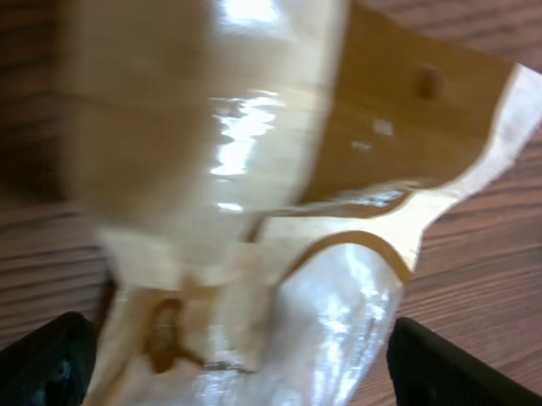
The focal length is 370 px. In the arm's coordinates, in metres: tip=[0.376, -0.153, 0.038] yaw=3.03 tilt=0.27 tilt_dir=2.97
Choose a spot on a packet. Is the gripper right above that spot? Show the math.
Packet: at (290, 129)
Going straight down, the gripper lands at: (203, 243)
Offset right in the picture ~ 0.031 m
Offset up in the picture ~ 0.041 m
Picture right, in the arm's axes = (cos(yaw), sin(yaw)) = (cos(3.03), sin(3.03)) = (-0.994, 0.111)
Picture up, in the arm's axes = (-sin(yaw), cos(yaw)) = (-0.111, -0.994)
Move = offset right * picture right + offset up * picture up = 0.031 * (-0.994, 0.111) + 0.041 * (-0.111, -0.994) = (-0.035, -0.037) m
Target = tip + move = (0.376, -0.153) + (-0.035, -0.037) = (0.341, -0.190) m
Distance to move = sqrt((-0.035)**2 + (-0.037)**2) = 0.051 m
Lined up (within 0.02 m)? 0.051 >= 0.02, so no
